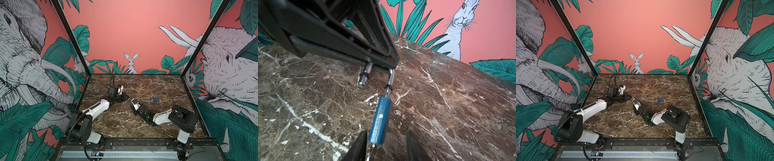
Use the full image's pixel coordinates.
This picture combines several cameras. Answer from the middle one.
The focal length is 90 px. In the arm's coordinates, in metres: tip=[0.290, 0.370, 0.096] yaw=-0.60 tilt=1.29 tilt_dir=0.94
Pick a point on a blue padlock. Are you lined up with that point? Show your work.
Blue padlock: at (380, 118)
Spot straight below the gripper: (385, 135)
Offset right in the image: about -0.007 m
Offset up in the image: about 0.001 m
Image right, in the arm's axes = (cos(yaw), sin(yaw)) = (cos(-0.60), sin(-0.60)) = (0.825, -0.565)
Image up, in the arm's axes = (-sin(yaw), cos(yaw)) = (0.565, 0.825)
Move = offset right * image right + offset up * image up = -0.007 * (0.825, -0.565) + 0.001 * (0.565, 0.825) = (-0.005, 0.005) m
Goal = tip + move = (0.290, 0.370) + (-0.005, 0.005) = (0.285, 0.375) m
Distance to move = sqrt((-0.005)^2 + 0.005^2) = 0.007 m
Lined up (within 0.02 m)? 0.007 < 0.02, so yes
